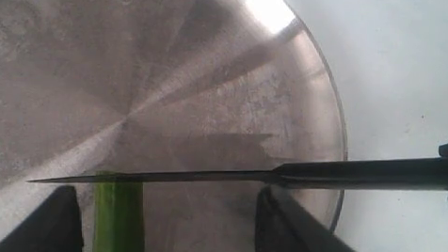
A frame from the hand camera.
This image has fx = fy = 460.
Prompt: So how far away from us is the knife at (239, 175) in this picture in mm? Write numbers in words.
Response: two hundred seventy-two millimetres

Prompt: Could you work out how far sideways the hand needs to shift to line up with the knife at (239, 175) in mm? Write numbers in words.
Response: forty-three millimetres right

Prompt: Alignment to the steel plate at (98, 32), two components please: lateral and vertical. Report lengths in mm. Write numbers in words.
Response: forty-three millimetres left, then six millimetres up

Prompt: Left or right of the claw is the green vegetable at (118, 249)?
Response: left

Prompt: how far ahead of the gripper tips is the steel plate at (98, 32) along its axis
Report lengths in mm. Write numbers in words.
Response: one hundred eighty-nine millimetres

